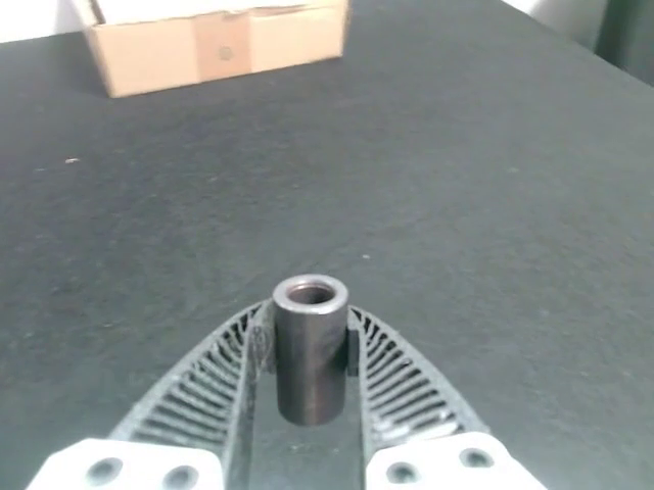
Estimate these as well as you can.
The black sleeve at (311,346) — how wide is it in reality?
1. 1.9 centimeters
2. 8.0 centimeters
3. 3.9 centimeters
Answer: 1. 1.9 centimeters
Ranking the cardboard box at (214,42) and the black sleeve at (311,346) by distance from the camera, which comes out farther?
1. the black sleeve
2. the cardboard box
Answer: 2. the cardboard box
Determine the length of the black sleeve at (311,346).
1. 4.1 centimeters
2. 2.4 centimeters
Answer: 1. 4.1 centimeters
